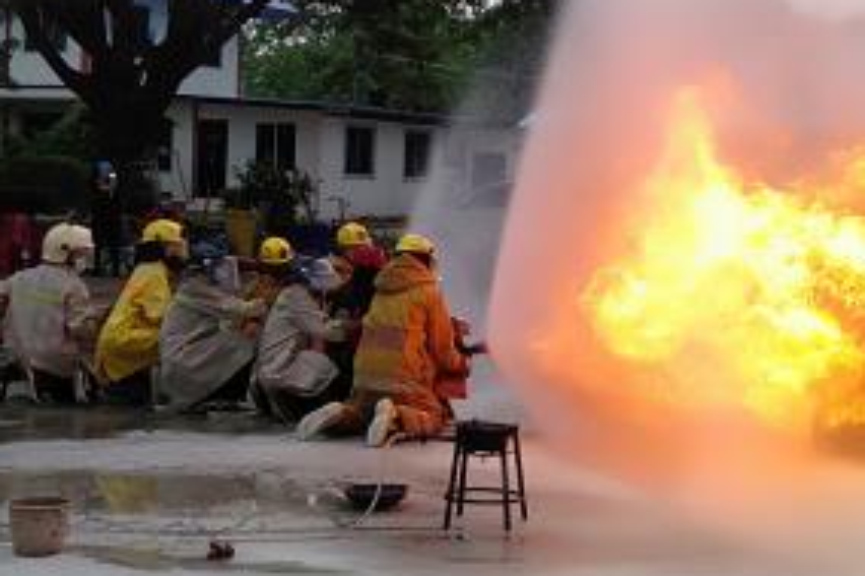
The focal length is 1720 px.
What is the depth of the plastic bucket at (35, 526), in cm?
779.7
